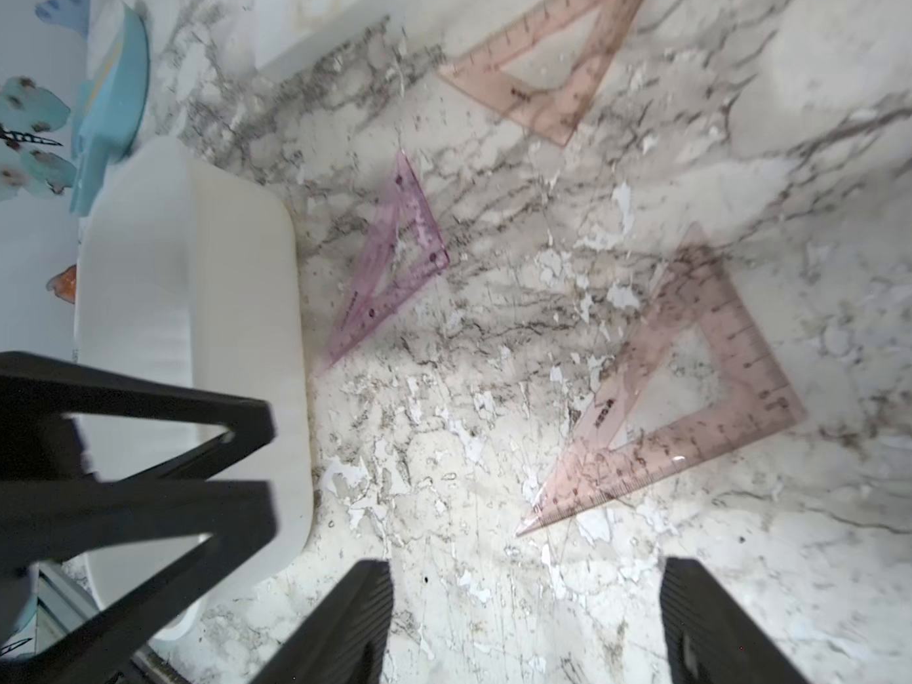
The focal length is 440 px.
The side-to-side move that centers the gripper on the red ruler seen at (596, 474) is 31mm to the right.
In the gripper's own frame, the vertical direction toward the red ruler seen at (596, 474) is down.
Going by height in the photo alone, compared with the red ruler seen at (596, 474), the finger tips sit lower.
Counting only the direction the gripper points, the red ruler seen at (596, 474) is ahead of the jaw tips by 69mm.
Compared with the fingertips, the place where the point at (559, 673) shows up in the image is lower.
